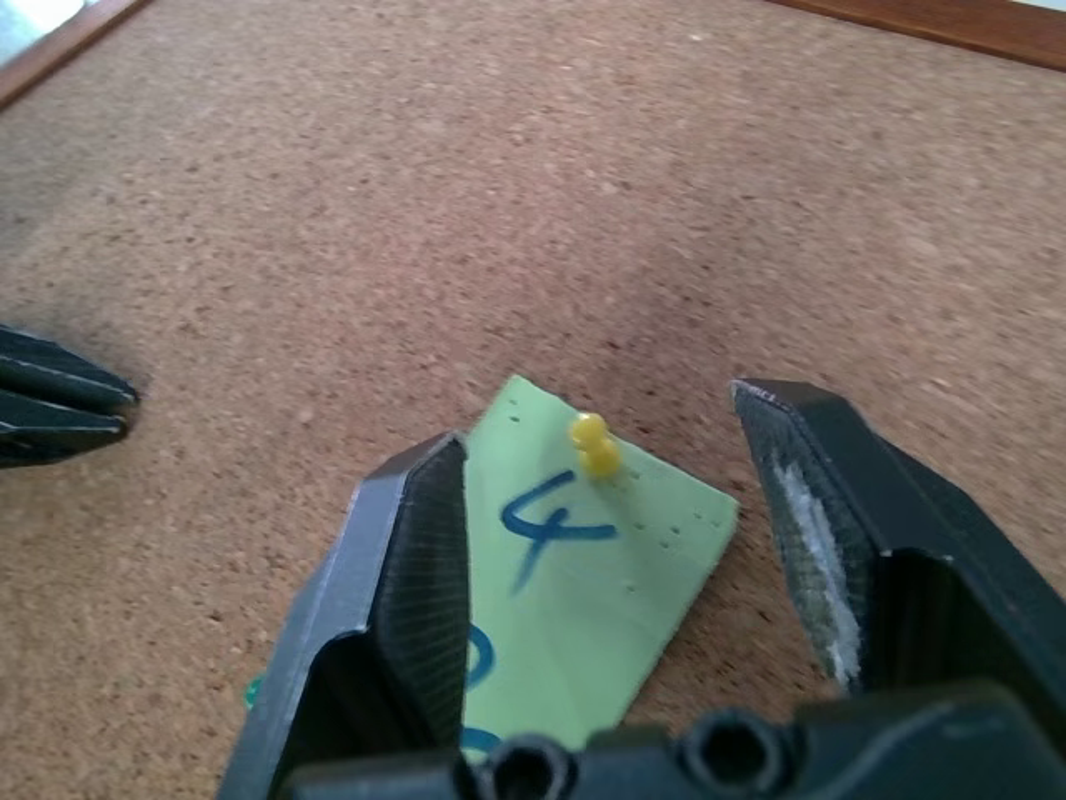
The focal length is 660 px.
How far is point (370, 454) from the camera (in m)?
0.14
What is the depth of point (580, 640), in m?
0.12
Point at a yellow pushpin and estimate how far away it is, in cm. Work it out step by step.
Position in the image: (590, 444)
Edge pixels: (585, 413), (607, 477)
Apparent size = √((607 - 585)² + (477 - 413)²) = 68 px
Real size ≈ 1.4 cm
Distance = focal length × real size / apparent size = 660 × 1.4 / 68 = 13.6 cm
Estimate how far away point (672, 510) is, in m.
0.12
